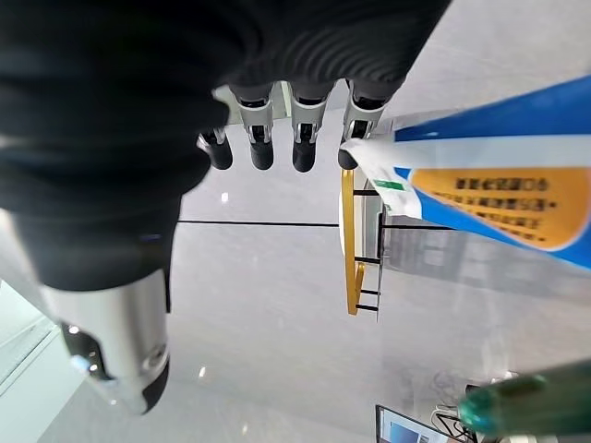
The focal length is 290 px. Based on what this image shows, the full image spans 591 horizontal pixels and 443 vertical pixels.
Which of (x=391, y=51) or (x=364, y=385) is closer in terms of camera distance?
(x=391, y=51)

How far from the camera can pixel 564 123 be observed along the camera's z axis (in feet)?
0.295

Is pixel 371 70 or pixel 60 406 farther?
pixel 60 406

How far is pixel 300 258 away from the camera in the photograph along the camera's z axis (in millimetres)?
699

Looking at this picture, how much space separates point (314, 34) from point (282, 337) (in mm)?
983

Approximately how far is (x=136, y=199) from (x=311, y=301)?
0.753m

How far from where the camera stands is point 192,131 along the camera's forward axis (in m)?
0.069

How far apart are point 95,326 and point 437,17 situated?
120 mm

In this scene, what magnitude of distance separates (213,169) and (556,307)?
0.698 m

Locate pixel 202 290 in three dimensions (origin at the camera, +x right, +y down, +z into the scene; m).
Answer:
(-0.271, 0.190, 0.998)

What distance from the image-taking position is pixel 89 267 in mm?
73

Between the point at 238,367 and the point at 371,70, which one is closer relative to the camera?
the point at 371,70

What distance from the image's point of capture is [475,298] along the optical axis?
57.2 centimetres

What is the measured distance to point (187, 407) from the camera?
1258 millimetres

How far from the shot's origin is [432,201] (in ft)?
0.440

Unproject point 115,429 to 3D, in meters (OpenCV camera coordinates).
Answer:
(-0.687, 0.807, 1.206)

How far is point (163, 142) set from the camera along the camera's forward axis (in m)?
0.064
